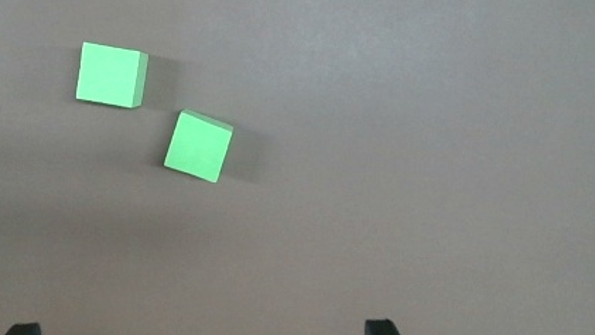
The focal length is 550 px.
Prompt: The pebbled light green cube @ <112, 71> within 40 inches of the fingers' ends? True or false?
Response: true

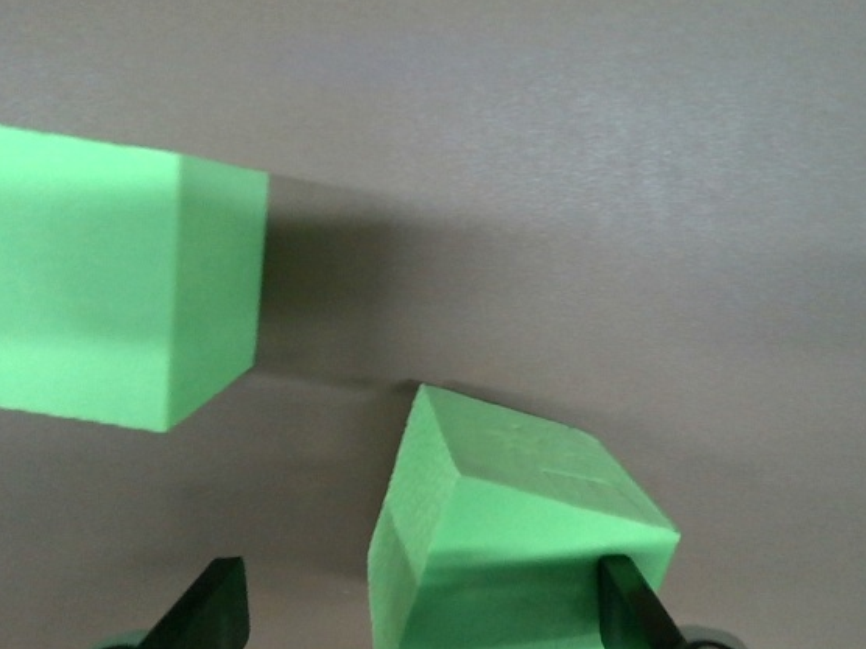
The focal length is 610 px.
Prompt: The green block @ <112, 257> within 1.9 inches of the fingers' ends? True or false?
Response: false

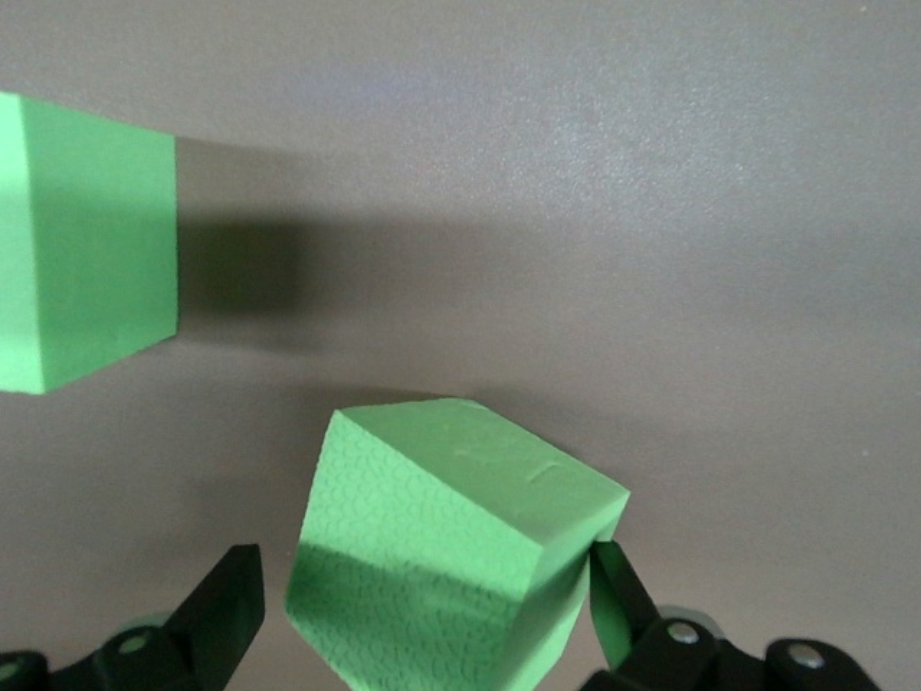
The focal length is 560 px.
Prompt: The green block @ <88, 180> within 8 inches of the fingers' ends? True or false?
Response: true

